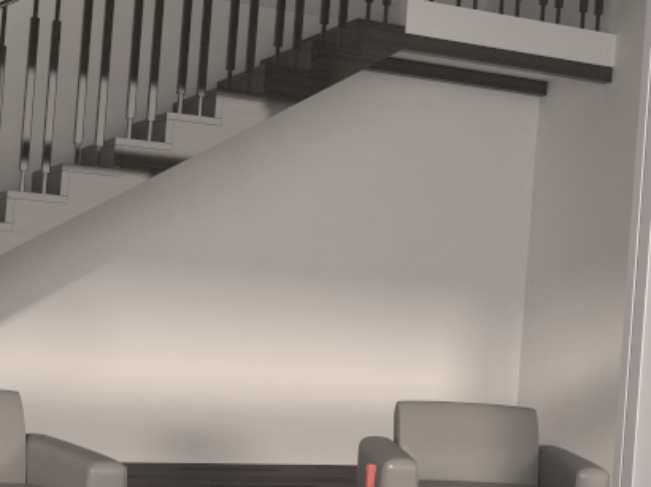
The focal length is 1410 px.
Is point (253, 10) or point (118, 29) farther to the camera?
point (118, 29)

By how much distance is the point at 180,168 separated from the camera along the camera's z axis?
9.19 m

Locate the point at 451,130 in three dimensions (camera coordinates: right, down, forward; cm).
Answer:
(89, -79, 986)

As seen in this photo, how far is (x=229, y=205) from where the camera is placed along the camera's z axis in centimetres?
930

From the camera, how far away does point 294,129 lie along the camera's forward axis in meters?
9.46

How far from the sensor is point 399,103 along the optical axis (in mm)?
9720

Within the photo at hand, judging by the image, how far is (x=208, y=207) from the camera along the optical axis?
9256mm

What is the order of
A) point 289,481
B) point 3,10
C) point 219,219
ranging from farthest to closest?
point 219,219
point 289,481
point 3,10

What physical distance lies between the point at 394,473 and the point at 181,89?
338cm

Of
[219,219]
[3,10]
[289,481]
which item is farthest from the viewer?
[219,219]

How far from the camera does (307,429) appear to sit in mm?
9480

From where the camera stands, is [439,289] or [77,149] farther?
[439,289]

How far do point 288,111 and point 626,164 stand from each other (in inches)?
89.0

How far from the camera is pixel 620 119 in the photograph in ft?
29.7

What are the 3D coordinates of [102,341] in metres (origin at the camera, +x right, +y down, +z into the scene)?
(-1.38, 0.62, 9.01)

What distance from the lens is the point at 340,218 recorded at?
377 inches

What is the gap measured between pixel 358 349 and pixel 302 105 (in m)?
1.69

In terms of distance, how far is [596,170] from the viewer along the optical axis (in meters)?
9.27

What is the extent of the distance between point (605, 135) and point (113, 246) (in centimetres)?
325

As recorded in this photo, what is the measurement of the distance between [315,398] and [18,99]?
2694 mm

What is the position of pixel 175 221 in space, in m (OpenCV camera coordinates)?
(-0.95, -0.14, 9.18)

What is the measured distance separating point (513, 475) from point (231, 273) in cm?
355

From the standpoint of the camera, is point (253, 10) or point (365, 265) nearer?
point (253, 10)
